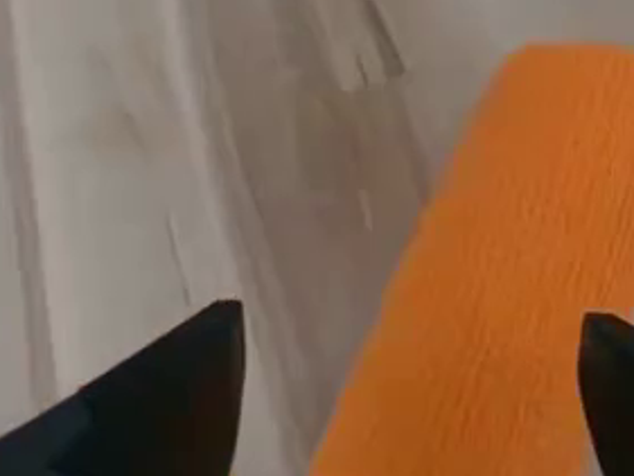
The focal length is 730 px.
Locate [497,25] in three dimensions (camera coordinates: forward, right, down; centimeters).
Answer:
(19.3, 4.9, -5.7)

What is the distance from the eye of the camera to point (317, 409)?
6.56 inches

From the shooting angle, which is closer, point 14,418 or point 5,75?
point 14,418

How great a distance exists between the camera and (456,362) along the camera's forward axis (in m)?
0.127

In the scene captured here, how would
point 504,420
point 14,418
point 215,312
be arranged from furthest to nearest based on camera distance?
point 14,418, point 504,420, point 215,312

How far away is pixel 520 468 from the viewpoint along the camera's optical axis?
12.1 cm

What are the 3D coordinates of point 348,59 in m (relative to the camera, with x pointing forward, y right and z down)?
(0.196, 0.009, -0.048)

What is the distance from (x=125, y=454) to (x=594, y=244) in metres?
0.097

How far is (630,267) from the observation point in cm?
13.3

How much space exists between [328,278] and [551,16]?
9.3cm

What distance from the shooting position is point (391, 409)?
12.9cm

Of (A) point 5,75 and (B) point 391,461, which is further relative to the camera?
(A) point 5,75

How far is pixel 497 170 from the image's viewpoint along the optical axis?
141 mm

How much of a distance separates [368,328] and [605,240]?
0.060 m

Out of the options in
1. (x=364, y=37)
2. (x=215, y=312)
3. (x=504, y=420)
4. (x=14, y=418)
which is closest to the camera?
(x=215, y=312)

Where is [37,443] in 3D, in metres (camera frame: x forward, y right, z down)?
(0.065, -0.024, 0.018)

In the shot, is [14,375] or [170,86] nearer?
[14,375]

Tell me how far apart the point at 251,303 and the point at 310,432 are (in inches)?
1.31

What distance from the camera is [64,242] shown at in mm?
191

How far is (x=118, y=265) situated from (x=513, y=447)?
0.356ft

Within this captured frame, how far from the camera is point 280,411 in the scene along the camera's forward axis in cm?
16.8

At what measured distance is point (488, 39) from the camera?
192 mm

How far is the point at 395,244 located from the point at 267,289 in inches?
1.29
